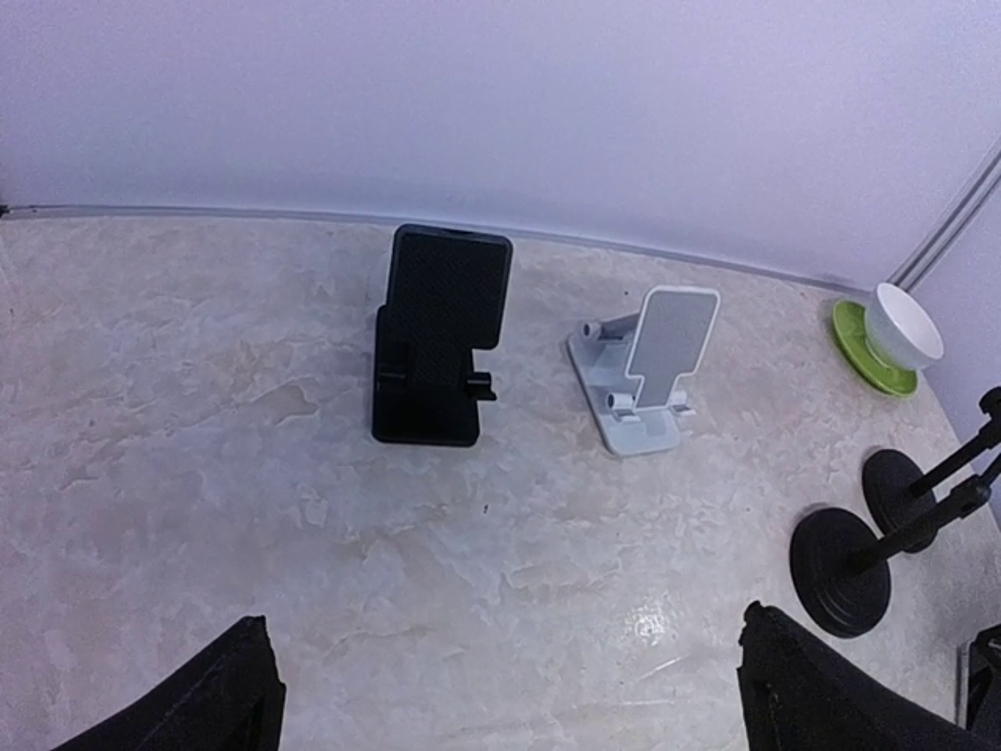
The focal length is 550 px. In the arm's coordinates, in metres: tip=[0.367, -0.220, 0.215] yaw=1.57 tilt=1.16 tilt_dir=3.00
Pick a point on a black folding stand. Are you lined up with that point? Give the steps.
Black folding stand: pixel (438, 337)
Spot straight below the gripper: (391, 716)
Gap right in the image ≈ 0.003 m
Gap up in the image ≈ 0.198 m
Image right, in the arm's axes = (cos(yaw), sin(yaw)) = (cos(1.57), sin(1.57)) = (0.001, 1.000)
Image up, in the arm's axes = (-sin(yaw), cos(yaw)) = (-1.000, 0.001)
Move = gap right * image right + gap up * image up = 0.003 * (0.001, 1.000) + 0.198 * (-1.000, 0.001) = (-0.198, 0.003) m
Goal = tip + move = (0.367, -0.220) + (-0.198, 0.003) = (0.169, -0.217) m
Distance to move = sqrt((-0.198)^2 + 0.003^2) = 0.198 m
Lined up (within 0.02 m)? 0.198 >= 0.02, so no
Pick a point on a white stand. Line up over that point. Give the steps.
White stand: pixel (649, 368)
Spot straight below the gripper: (391, 716)
Gap right in the image ≈ 0.149 m
Gap up in the image ≈ 0.215 m
Image right, in the arm's axes = (cos(yaw), sin(yaw)) = (cos(1.57), sin(1.57)) = (0.001, 1.000)
Image up, in the arm's axes = (-sin(yaw), cos(yaw)) = (-1.000, 0.001)
Move = gap right * image right + gap up * image up = 0.149 * (0.001, 1.000) + 0.215 * (-1.000, 0.001) = (-0.215, 0.149) m
Goal = tip + move = (0.367, -0.220) + (-0.215, 0.149) = (0.152, -0.071) m
Distance to move = sqrt((-0.215)^2 + 0.149^2) = 0.262 m
Already lined up (within 0.02 m)? 0.262 >= 0.02, so no
